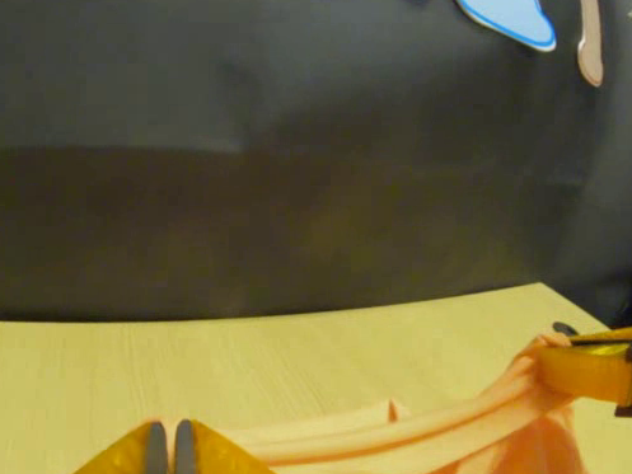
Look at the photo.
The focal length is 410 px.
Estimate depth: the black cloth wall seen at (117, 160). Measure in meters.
~0.269 meters
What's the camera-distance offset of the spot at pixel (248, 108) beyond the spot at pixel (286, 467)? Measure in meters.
~0.072 meters
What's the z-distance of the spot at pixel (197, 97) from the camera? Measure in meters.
~0.277 meters
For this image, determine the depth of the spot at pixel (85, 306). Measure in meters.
~0.309 meters
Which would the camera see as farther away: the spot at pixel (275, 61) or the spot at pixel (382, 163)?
the spot at pixel (382, 163)
